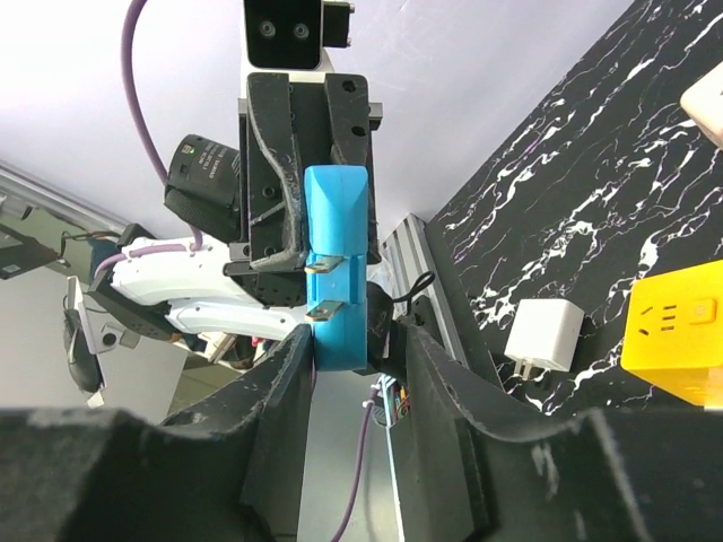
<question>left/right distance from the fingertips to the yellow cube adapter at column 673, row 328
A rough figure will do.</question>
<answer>167 millimeters right, approximately.</answer>
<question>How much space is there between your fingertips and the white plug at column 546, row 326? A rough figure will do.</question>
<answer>Around 283 millimeters, I'd say.</answer>
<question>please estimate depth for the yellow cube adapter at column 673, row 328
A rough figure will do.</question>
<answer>I'd estimate 234 millimeters.</answer>
